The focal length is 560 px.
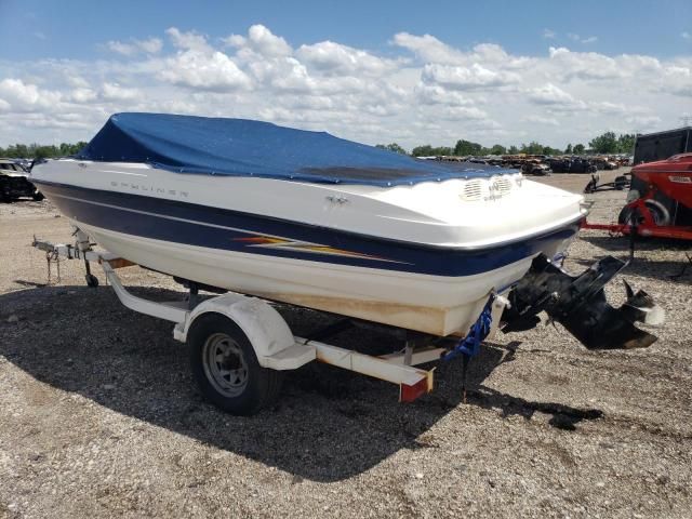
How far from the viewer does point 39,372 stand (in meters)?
4.34

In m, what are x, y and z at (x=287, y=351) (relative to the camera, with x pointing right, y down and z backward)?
(-0.36, 0.57, -3.46)

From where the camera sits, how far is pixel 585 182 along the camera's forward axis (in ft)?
97.9

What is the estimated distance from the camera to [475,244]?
2.98 metres

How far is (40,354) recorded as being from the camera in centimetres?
468

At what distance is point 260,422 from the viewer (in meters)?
3.59

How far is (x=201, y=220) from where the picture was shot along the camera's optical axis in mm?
3807

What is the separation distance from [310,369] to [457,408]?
1218 mm

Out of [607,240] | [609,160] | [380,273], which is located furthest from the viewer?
[609,160]

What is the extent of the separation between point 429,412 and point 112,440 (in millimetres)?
1979

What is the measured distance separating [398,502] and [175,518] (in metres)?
1.08

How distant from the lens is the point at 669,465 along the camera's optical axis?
3.03 meters

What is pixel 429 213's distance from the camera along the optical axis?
3021mm

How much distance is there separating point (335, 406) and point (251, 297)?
925 millimetres

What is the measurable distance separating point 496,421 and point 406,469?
2.68 ft

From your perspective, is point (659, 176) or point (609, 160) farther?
point (609, 160)

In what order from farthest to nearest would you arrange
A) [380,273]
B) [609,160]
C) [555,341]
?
[609,160]
[555,341]
[380,273]

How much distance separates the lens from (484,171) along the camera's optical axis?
13.3ft

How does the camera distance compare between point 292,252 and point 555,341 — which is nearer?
point 292,252

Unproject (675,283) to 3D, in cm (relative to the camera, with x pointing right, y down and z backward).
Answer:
(389, 29, -666)

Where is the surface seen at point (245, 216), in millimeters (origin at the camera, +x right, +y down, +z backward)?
(-629, -269, -3547)

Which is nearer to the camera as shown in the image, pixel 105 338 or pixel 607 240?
pixel 105 338

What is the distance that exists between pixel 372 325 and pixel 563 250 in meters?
1.75
